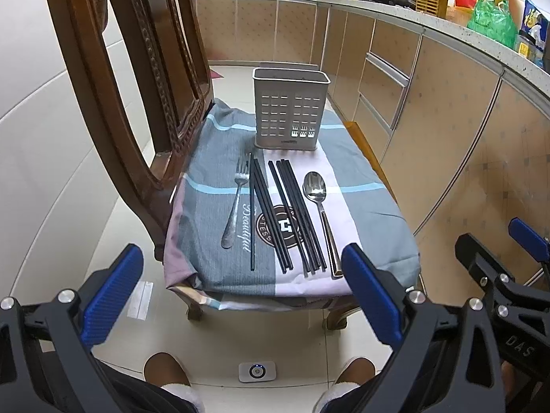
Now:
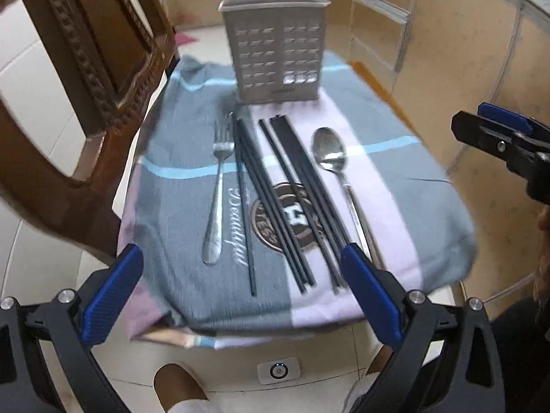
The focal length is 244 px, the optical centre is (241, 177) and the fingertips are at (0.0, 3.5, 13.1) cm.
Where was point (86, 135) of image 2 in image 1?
[155, 151]
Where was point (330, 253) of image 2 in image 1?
[305, 251]
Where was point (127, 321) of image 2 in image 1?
[167, 275]
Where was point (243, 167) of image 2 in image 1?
[254, 191]
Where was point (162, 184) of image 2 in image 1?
[198, 194]
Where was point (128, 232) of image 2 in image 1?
[177, 219]
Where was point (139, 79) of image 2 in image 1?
[190, 119]
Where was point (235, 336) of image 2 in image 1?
[234, 300]
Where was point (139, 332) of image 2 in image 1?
[174, 283]
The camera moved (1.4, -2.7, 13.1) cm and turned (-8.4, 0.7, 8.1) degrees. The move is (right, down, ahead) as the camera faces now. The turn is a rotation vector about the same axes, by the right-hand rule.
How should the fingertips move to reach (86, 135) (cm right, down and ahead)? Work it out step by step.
Match in image 1: (155, 151)
Lens distortion: too large to triangulate
Depth by eye ≈ 20.0 cm
Right of the camera ≈ -15.0 cm
Down from the camera ≈ -4.0 cm
From the fingertips = (right, down, depth) − fingertips = (-15.0, -4.0, 20.0) − (0.0, 3.5, 13.1) = (-15.0, -7.5, 6.9) cm
Between the fingers? no
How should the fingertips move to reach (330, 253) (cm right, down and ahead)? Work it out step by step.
Match in image 1: (305, 251)
Lens distortion: small
Without the rotation = (305, 251) rotated by (8.4, -0.7, -8.1) degrees = (307, 204)
Disparity in y = 204 − 253 = -49 px
Pixels from centre = 204 − 177 = 27 px
Depth = (focal length × move down − pixels from centre × move ahead) / disparity = (244 × (-2.7) − 27 × 13.1) / (-49) = (-658.8 − 353.7) / (-49) = -1012.5 / (-49) = 20.7 cm
Right of the camera ≈ 8.2 cm
Down from the camera ≈ 7.0 cm
From the fingertips = (right, down, depth) − fingertips = (8.2, 7.0, 20.7) − (0.0, 3.5, 13.1) = (8.2, 3.5, 7.6) cm
Between the fingers? no
